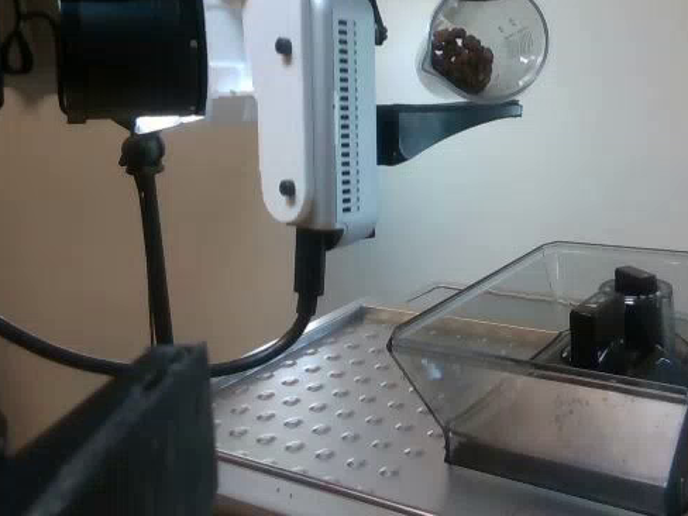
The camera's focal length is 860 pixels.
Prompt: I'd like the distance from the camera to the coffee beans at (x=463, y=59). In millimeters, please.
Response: 376 millimeters.

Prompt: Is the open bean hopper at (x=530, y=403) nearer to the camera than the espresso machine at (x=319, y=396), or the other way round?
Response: The open bean hopper.

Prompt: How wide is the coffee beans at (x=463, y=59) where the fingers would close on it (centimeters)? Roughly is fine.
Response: 3 centimeters.

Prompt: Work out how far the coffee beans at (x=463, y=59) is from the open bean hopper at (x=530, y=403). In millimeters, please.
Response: 148 millimeters.

